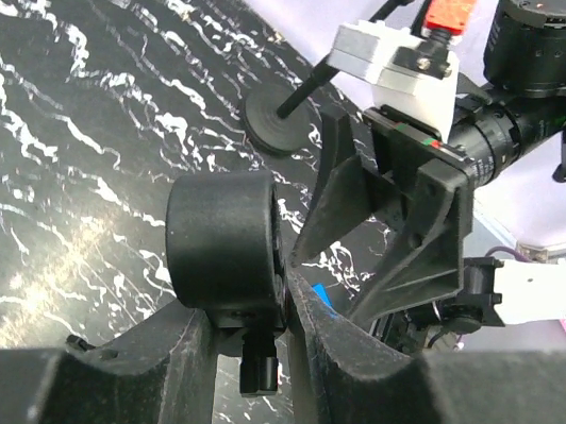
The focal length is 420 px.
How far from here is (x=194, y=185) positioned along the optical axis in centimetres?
10.3

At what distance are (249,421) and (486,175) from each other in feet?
1.144

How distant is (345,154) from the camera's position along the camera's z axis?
29.2cm

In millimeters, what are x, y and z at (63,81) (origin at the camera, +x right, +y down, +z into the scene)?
(-246, -147, 456)

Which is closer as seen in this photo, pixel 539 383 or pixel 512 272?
pixel 539 383

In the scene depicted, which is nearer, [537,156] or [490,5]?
[490,5]

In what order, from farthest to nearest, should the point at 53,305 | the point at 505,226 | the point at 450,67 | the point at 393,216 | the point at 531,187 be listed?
the point at 505,226 → the point at 531,187 → the point at 53,305 → the point at 393,216 → the point at 450,67

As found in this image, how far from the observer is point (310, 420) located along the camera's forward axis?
78 millimetres

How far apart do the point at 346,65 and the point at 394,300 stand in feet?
0.485

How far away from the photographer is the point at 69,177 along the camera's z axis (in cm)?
42.6

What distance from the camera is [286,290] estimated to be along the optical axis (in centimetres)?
12.6

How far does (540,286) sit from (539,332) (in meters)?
0.389

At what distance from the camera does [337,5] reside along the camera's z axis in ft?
2.053

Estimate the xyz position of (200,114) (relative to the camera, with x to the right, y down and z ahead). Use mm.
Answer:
(-107, -126, 540)

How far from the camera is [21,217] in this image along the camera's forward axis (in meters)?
0.390

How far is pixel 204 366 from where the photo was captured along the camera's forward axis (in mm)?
96

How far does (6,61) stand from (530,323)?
899 mm

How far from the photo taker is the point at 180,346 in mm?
77

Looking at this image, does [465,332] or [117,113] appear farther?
[465,332]

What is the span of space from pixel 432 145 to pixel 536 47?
0.077 metres

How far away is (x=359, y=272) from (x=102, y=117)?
1.286 ft

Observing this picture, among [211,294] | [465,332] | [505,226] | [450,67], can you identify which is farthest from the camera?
[505,226]

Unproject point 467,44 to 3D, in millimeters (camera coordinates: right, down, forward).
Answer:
(253, -230, 593)
